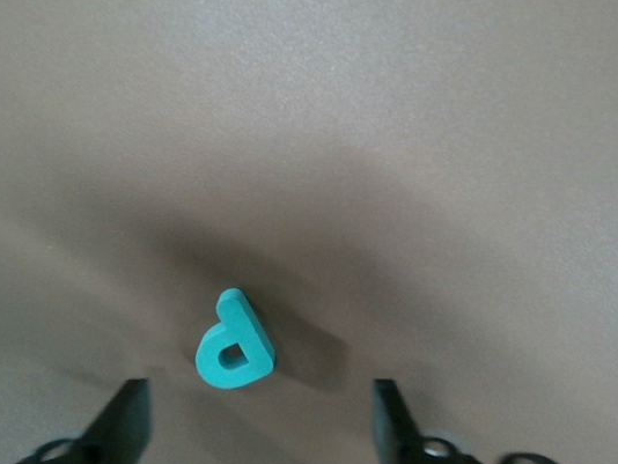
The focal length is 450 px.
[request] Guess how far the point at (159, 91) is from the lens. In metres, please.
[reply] 0.140 metres.
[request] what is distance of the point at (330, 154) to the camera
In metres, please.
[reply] 0.147 metres.
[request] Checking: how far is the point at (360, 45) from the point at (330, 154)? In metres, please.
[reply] 0.035 metres.
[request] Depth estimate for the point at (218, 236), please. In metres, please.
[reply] 0.152 metres.
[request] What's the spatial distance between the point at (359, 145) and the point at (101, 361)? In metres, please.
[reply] 0.120 metres.
